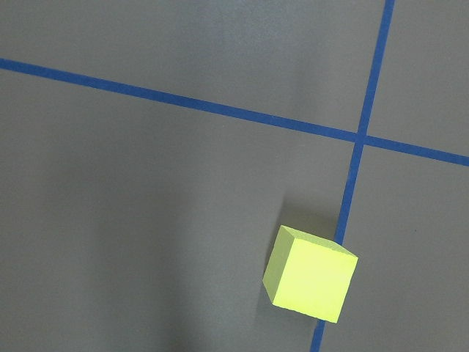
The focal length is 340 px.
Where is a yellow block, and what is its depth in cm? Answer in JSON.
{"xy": [310, 269], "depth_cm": 29.4}
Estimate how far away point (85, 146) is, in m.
0.336
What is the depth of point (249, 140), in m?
0.347
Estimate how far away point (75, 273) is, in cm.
34.0
